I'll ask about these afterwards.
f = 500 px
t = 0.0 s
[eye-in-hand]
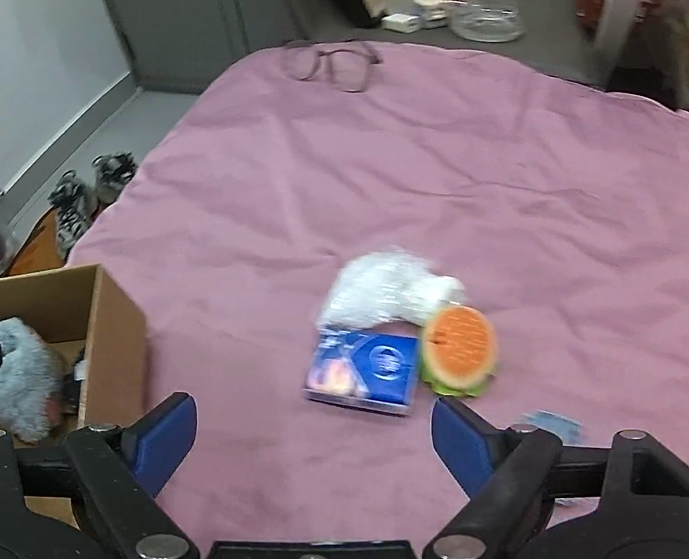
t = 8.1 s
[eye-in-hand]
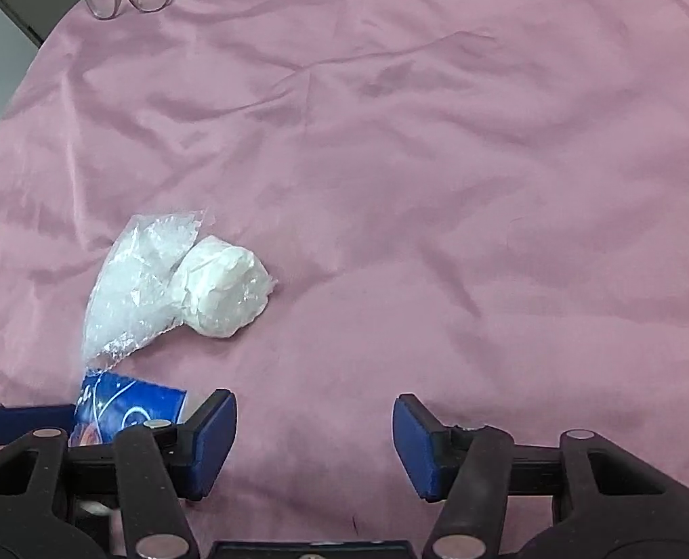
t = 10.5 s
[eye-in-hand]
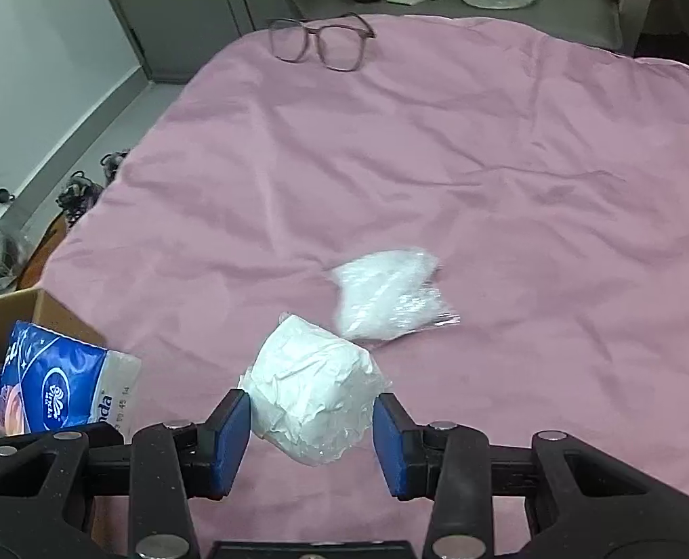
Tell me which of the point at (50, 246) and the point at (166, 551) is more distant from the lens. the point at (50, 246)
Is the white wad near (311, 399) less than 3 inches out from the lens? nope
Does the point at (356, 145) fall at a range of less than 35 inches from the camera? yep
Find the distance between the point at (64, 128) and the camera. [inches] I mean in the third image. approximately 52.0 inches
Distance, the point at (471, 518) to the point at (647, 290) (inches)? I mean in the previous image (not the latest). approximately 5.7 inches
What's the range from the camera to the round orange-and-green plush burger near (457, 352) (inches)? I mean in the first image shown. approximately 12.8 inches
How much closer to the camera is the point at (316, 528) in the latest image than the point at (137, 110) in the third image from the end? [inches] 49.4 inches
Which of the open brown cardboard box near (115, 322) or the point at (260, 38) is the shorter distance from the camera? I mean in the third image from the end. the open brown cardboard box near (115, 322)
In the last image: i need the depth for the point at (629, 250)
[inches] approximately 12.4 inches
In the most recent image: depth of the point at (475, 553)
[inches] approximately 2.2 inches
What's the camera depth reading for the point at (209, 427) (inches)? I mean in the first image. approximately 13.8 inches
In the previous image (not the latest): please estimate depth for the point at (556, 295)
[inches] approximately 7.1 inches
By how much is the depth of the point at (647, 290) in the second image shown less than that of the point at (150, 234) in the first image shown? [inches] 11.9 inches
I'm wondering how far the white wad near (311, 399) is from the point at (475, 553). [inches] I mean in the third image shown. approximately 3.2 inches
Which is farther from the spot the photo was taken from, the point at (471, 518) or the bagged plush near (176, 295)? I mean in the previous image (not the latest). the bagged plush near (176, 295)
